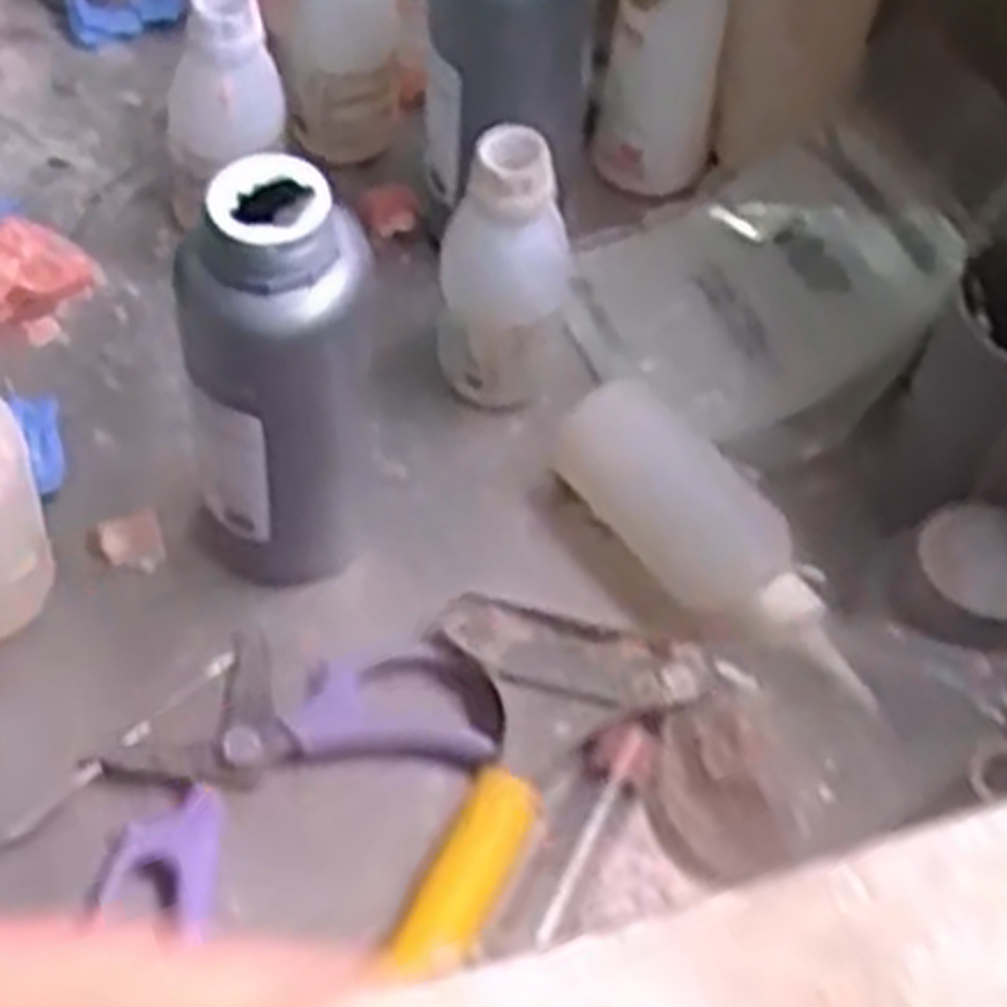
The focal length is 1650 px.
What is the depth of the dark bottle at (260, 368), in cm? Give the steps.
Endpoints: (271, 152), (271, 584)
Real span ≈ 15.6 cm
Apparent span = 584 - 152 = 432 px
Distance from the camera = focal length × real span / apparent span = 1650 × 15.6 / 432 = 59.6 cm
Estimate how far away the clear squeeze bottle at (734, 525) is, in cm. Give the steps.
Endpoints: (576, 405), (876, 706)
Real span ≈ 16.3 cm
Apparent span = √((876 - 576)² + (706 - 405)²) = 425 px
Distance from the camera = focal length × real span / apparent span = 1650 × 16.3 / 425 = 63.3 cm
